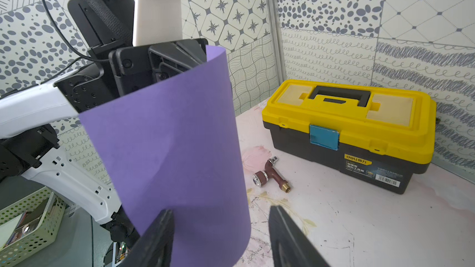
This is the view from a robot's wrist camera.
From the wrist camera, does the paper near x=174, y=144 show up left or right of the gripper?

Left

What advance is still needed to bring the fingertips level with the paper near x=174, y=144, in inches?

0.3 in

